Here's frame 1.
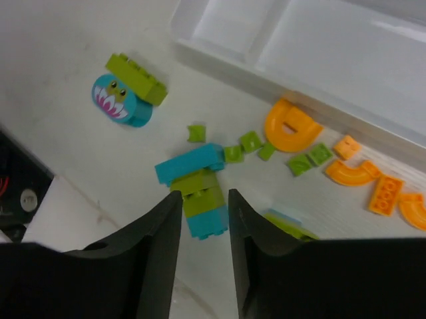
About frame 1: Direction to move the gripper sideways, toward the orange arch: right.
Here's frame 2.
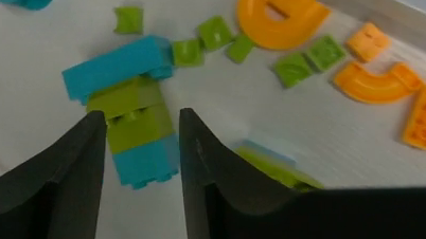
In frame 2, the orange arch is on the right.
